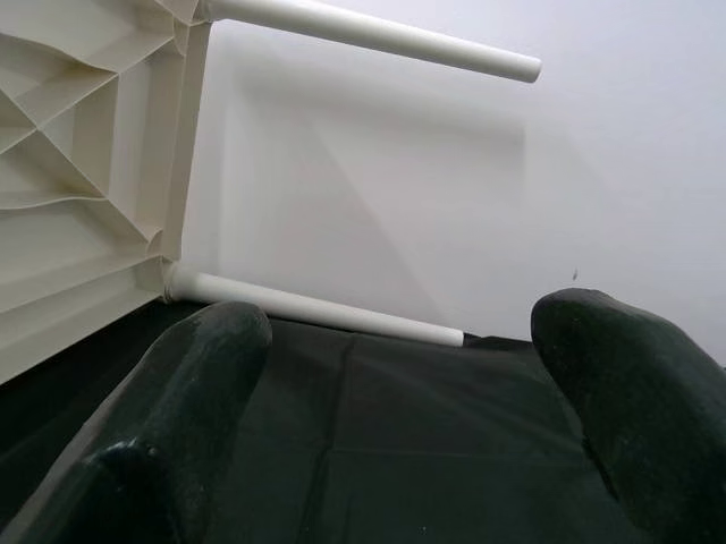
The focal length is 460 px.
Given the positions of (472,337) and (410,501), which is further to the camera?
(472,337)

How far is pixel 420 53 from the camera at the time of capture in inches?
18.76

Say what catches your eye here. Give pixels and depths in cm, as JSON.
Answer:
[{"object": "white wall", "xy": [374, 181], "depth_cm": 58.5}]

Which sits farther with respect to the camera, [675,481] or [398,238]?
[398,238]

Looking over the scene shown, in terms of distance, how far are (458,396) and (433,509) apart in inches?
6.03

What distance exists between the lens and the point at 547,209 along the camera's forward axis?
56.9 centimetres

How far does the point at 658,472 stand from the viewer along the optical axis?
6.5 cm

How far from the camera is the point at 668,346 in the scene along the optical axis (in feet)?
0.23

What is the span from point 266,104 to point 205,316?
0.53 meters

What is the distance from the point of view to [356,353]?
1.511 ft

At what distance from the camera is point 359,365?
0.43 meters

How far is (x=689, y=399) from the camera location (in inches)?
2.44

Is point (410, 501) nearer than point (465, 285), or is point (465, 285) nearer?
point (410, 501)

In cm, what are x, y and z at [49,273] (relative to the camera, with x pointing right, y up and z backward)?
(-24.6, -0.7, -35.7)

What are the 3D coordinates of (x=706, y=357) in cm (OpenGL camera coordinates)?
(5.1, -1.4, -6.6)

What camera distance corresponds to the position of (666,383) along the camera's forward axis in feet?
0.21

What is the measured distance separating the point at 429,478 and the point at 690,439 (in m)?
0.24

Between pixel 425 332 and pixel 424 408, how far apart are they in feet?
0.61
